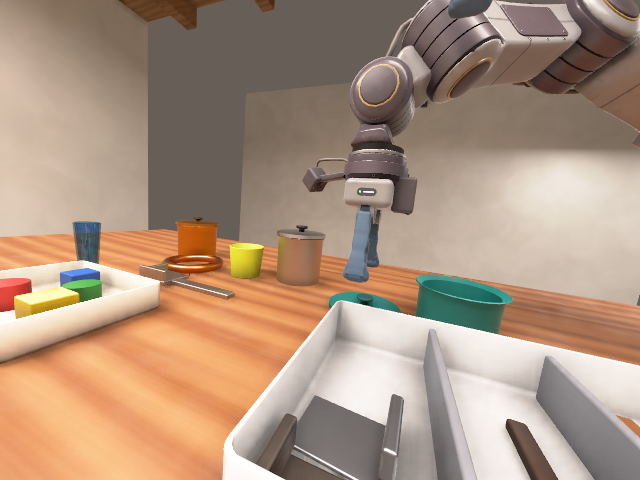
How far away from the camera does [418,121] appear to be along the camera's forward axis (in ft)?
9.022

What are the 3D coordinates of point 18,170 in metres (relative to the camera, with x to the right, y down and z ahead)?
(-2.000, -0.461, 1.540)

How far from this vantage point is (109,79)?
1920 millimetres

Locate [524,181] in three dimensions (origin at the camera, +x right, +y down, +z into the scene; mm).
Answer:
(2156, -617, 2449)

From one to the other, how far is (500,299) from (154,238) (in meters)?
0.936

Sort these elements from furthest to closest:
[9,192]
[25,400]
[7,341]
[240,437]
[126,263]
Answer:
1. [9,192]
2. [126,263]
3. [7,341]
4. [25,400]
5. [240,437]

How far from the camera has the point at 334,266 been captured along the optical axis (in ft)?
2.046

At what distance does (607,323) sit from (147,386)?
0.658 meters

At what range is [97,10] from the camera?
1.798 m

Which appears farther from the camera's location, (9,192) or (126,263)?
(9,192)

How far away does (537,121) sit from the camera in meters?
2.369

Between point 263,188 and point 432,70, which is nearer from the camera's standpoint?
point 432,70

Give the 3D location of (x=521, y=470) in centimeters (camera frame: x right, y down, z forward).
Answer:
(12.0, 13.7, 13.8)

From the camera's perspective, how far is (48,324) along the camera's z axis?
0.207 metres

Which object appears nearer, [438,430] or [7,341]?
[438,430]

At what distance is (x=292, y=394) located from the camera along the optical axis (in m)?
0.154

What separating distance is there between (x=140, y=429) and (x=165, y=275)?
0.887 ft

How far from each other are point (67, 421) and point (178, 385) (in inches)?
2.36

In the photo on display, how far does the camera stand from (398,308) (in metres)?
0.359

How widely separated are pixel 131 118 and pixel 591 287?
4712 mm

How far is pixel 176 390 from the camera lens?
17.7cm

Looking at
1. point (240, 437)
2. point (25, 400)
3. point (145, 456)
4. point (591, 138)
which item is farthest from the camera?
point (591, 138)

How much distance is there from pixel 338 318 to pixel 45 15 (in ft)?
9.127
